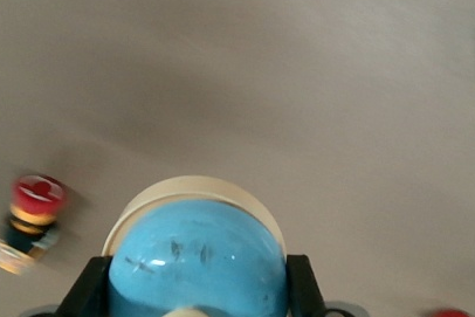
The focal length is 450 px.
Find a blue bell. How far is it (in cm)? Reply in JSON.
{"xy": [198, 290], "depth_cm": 12.3}
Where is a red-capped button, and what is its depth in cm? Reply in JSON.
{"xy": [27, 224], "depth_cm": 35.2}
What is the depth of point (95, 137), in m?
0.358
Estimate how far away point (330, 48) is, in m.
0.323
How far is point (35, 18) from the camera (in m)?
0.339
